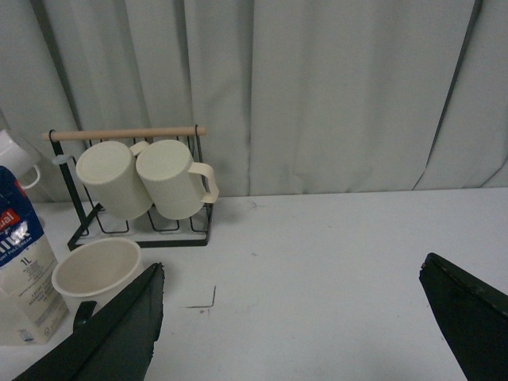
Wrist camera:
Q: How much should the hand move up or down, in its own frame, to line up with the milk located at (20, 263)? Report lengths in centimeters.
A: Move 15.0 centimeters down.
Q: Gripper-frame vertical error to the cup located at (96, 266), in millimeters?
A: The gripper should go 207 millimeters down.
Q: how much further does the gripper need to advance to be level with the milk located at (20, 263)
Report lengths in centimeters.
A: Around 16.4 centimeters to go.
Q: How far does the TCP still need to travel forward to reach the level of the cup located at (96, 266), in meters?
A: That'd be 0.220 meters.
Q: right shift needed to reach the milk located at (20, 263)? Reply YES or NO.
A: NO
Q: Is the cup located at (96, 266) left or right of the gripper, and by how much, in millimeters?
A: It's 208 millimeters to the left.
